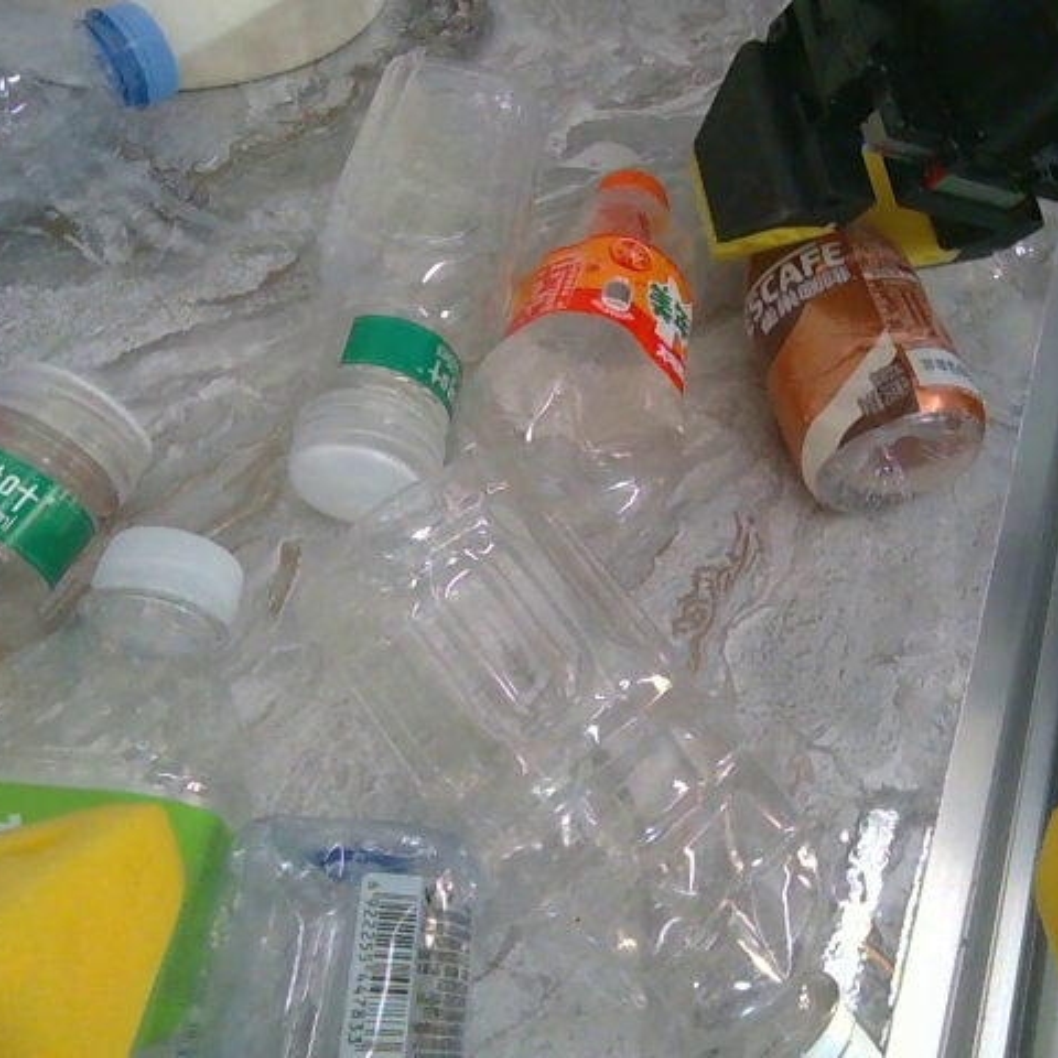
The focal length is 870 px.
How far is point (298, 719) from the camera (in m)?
0.23
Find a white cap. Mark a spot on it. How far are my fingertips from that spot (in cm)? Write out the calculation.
Where the fingertips would meet: at (607, 855), depth ≈ 9.3 cm
White cap: at (170, 563), depth ≈ 19.8 cm
Forward = object depth - fingertip depth = 19.8 - 9.3 = 10.5 cm
Right of the fingertips ≈ -9.9 cm
Down from the fingertips ≈ -2.7 cm
Straight-line distance = √(forward² + right² + down²) = √(10.5² + (-9.9)² + (-2.7)²) = 14.7 cm
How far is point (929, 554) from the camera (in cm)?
29.0
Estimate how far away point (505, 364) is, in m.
0.24
